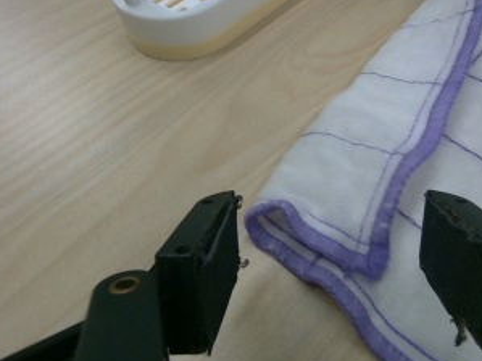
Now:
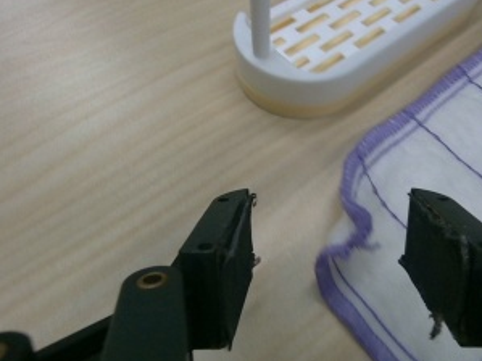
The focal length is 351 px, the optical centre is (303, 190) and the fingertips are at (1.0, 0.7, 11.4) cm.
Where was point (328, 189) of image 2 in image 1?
[209, 112]
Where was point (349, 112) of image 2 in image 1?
[230, 49]
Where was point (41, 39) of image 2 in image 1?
out of view
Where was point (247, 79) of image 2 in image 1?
[131, 31]
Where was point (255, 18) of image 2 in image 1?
out of view
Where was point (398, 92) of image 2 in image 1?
[277, 28]
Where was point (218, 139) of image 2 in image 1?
[111, 86]
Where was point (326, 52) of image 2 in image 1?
[203, 0]
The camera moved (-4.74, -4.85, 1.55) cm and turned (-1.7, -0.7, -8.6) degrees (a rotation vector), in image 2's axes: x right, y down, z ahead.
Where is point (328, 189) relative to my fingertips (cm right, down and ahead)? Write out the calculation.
Match in image 1: (209, 112)
Lens distortion: small
Without the rotation = (209, 112) rotated by (1.7, 0.7, 8.6) degrees = (226, 88)
Parallax in x = 226 − 328 = -102 px
Pixels from centre = 226 − 303 = -77 px
Depth = (focal length × move right − pixels from centre × move ahead) ÷ parallax = (351 × (-4.74) − (-77) × 1.55) ÷ (-102) = (-1663.74 − (-119.35)) ÷ (-102) = -1544.39 ÷ (-102) = 15.1 cm
Right of the camera = (x − centre x) × depth ÷ focal length = (328 − 303) × 15.1 ÷ 351 = 1.1 cm
Down from the camera = (y − centre y) × depth ÷ focal length = (189 − 190) × 15.1 ÷ 351 = 0.0 cm
From the fingertips = (right, down, depth) − fingertips = (1.1, 0.0, 15.1) − (1.0, 0.7, 11.4) = (0.1, -0.7, 3.7) cm
Between the fingers? no
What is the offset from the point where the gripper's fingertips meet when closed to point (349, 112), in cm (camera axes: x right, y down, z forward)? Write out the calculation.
Match in image 1: (230, 49)
Lens distortion: small
Without the rotation = (230, 49) rotated by (1.7, 0.7, 8.6) degrees = (256, 28)
Parallax in x = 256 − 349 = -93 px
Pixels from centre = 256 − 303 = -47 px
Depth = (focal length × move right − pixels from centre × move ahead) ÷ parallax = (351 × (-4.74) − (-47) × 1.55) ÷ (-93) = (-1663.74 − (-72.85)) ÷ (-93) = -1590.89 ÷ (-93) = 17.1 cm
Right of the camera = (x − centre x) × depth ÷ focal length = (349 − 303) × 17.1 ÷ 351 = 2.2 cm
Down from the camera = (y − centre y) × depth ÷ focal length = (112 − 190) × 17.1 ÷ 351 = -3.8 cm
From the fingertips = (right, down, depth) − fingertips = (2.2, -3.8, 17.1) − (1.0, 0.7, 11.4) = (1.2, -4.5, 5.7) cm
Between the fingers? no
